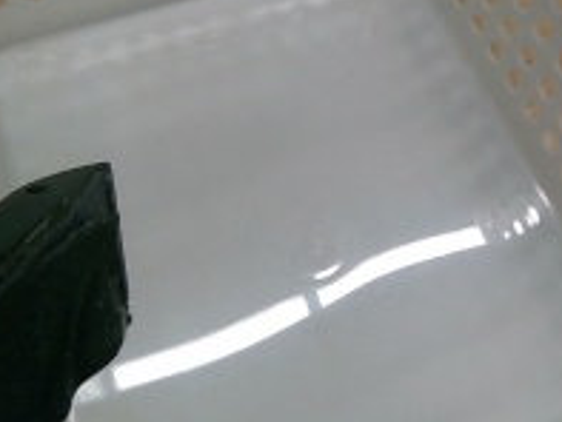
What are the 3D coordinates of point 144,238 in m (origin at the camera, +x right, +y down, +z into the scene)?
(-0.049, 0.009, 0.236)

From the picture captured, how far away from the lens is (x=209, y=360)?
219 mm

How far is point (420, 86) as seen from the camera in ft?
0.843

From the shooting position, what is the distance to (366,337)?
21.9 centimetres

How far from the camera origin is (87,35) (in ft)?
0.887

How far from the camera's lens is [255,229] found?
0.236 meters

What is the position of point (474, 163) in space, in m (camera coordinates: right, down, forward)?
(0.079, -0.019, 0.242)

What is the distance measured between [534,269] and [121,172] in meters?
0.162

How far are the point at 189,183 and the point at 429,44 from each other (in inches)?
4.72

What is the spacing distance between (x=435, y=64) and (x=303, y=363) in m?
0.137

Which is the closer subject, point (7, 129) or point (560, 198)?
point (560, 198)

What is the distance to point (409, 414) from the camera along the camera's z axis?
209 mm

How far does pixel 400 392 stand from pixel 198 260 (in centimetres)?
8.5

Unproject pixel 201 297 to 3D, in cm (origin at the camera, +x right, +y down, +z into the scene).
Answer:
(-2.7, 3.0, 22.7)

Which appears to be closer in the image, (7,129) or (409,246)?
(409,246)

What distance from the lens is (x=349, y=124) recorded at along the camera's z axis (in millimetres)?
251

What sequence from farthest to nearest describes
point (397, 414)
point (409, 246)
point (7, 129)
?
point (7, 129) → point (409, 246) → point (397, 414)

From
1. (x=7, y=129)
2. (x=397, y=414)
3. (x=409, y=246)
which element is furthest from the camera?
(x=7, y=129)

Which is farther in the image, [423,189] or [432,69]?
[432,69]

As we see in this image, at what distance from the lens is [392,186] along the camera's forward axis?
24.0 centimetres

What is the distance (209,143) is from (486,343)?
130 millimetres

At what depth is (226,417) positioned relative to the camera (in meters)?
0.211

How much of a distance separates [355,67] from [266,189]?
68 mm
